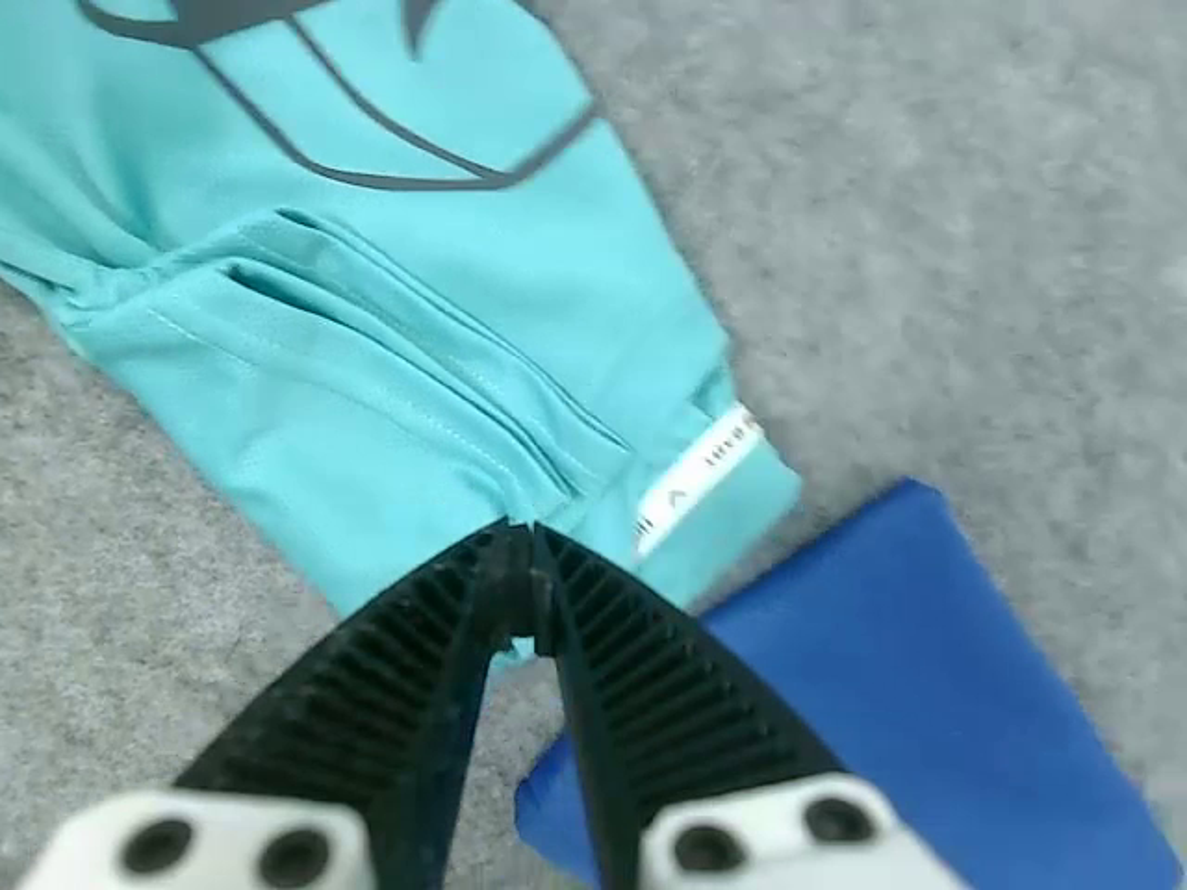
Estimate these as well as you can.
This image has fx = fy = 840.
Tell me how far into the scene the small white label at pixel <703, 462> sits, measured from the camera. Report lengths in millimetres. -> 206 mm or so.
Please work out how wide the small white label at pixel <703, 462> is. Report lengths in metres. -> The small white label at pixel <703, 462>: about 0.011 m.
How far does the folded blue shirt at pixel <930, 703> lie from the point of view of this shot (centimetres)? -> Maybe 25.8 cm.
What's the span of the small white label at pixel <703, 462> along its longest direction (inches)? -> close to 1.6 in
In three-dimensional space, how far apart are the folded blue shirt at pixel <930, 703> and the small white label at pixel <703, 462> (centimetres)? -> 11.9 cm or so.
